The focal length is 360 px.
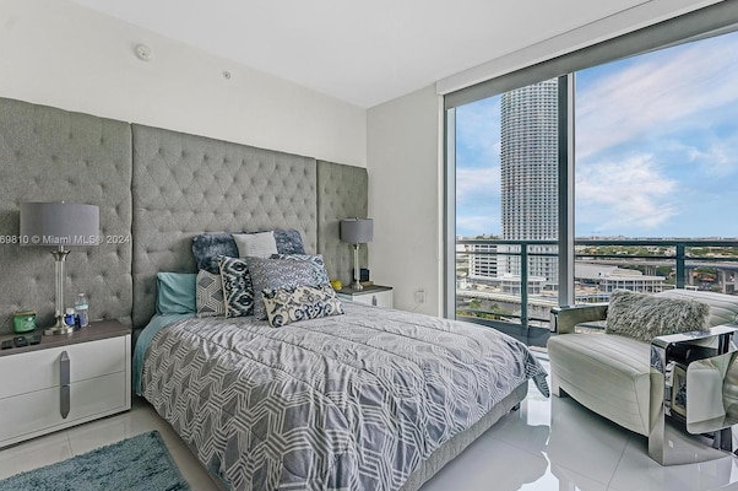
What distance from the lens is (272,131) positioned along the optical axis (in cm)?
347

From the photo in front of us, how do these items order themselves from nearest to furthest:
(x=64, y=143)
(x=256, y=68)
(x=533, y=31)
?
(x=64, y=143) < (x=533, y=31) < (x=256, y=68)

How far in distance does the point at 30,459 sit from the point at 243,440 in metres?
1.44

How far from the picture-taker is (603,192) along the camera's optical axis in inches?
126

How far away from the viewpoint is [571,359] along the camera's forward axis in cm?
226

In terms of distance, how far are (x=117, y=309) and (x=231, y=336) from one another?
112 centimetres

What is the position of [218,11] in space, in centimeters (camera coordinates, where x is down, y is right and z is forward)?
(-165, -106, 248)

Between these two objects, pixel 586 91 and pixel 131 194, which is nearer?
pixel 131 194

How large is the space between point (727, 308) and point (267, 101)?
3753 mm

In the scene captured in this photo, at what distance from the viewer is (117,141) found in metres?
2.47

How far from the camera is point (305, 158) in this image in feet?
11.9

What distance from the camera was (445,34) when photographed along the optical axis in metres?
2.80

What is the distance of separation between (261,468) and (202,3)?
277 cm

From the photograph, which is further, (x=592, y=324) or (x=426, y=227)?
(x=426, y=227)

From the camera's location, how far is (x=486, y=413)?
1824 millimetres

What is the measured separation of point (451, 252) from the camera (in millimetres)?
3753

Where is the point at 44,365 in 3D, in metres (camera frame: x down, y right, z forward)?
(0.66, -1.79, 1.96)

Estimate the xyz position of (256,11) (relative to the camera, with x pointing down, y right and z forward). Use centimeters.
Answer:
(-165, -79, 249)

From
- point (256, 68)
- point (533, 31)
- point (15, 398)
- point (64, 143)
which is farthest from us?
point (256, 68)

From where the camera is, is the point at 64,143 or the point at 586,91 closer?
the point at 64,143

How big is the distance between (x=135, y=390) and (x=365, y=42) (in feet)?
10.1

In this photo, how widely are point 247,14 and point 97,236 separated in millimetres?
1821

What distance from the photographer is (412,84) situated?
3.69 m
